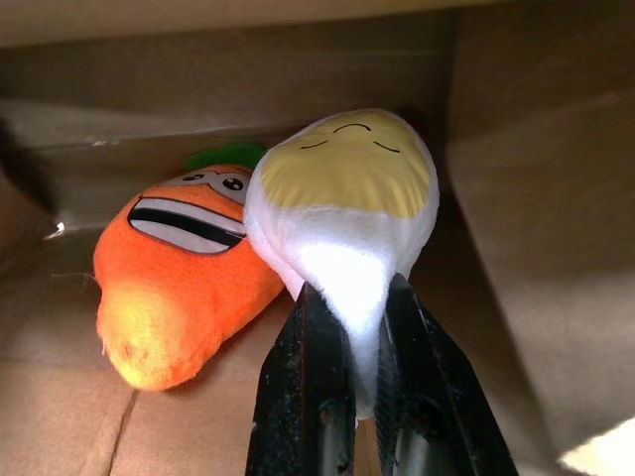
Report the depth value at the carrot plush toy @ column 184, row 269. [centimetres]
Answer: about 14.1 centimetres
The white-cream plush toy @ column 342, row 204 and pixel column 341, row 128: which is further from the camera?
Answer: pixel column 341, row 128
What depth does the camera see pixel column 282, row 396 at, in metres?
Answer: about 0.064 metres
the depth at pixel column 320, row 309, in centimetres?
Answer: about 7.5 centimetres
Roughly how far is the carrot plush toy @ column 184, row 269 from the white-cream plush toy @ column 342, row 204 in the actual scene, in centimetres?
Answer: about 7.8 centimetres
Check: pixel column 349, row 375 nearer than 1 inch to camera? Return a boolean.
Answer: false
